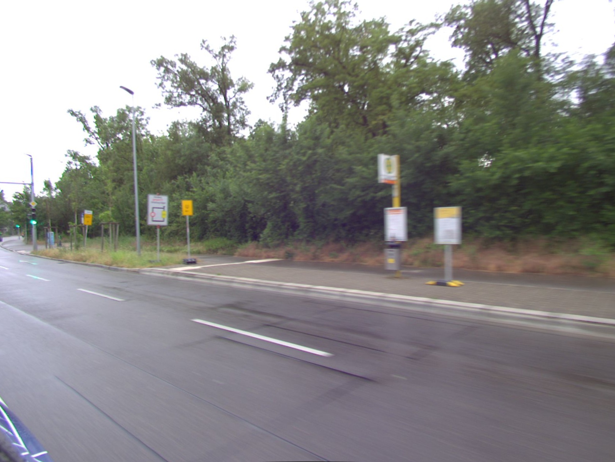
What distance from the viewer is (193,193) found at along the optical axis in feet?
103

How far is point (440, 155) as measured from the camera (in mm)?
13885

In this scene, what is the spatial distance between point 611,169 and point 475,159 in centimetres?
375

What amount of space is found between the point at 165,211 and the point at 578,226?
1513 centimetres

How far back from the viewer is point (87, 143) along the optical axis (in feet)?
246

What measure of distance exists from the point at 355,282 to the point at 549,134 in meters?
8.90

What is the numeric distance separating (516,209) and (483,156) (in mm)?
3033

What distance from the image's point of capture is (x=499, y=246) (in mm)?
13443

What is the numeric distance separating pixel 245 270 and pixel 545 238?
10.2 m

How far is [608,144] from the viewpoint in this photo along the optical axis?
1077 cm

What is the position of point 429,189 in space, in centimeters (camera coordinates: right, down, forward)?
(464, -152, 1456)

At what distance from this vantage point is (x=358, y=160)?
16942 mm

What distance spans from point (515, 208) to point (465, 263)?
2.50 meters

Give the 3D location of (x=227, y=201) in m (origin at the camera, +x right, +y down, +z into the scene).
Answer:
(-5.21, -1.83, 24.98)

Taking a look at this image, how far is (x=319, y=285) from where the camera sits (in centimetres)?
941

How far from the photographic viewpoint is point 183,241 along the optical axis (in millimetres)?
27415

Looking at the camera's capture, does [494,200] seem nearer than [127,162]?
Yes

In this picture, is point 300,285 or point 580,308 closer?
point 580,308

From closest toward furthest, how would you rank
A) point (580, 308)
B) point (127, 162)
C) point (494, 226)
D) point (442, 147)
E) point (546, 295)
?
point (580, 308)
point (546, 295)
point (494, 226)
point (442, 147)
point (127, 162)

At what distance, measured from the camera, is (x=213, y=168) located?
35.8 meters

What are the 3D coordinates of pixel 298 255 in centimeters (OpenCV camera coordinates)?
(-43, 106, 1727)

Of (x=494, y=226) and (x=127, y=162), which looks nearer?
(x=494, y=226)

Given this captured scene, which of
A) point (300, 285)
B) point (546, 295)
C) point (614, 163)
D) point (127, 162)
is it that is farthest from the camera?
point (127, 162)
